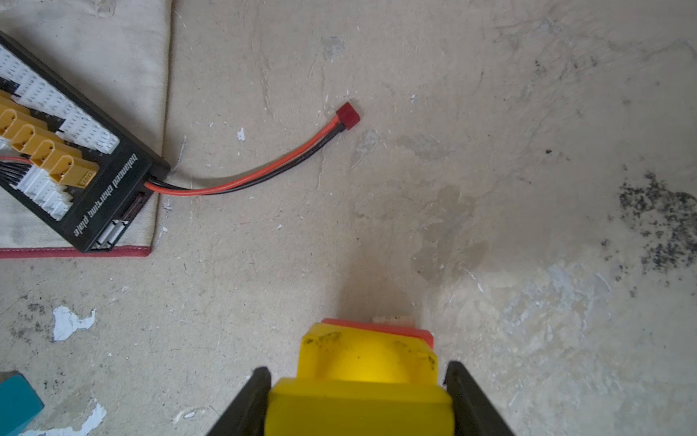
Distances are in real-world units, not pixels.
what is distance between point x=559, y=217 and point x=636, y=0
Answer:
15.2cm.
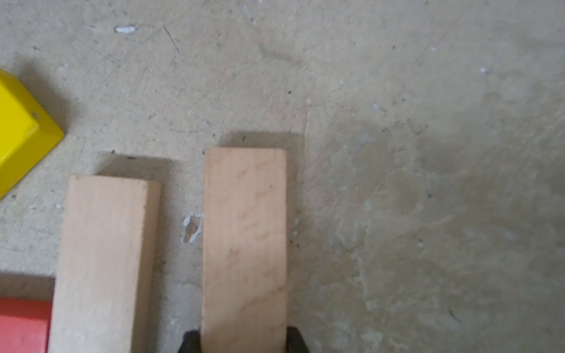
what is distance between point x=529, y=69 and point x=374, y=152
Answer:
6.1cm.
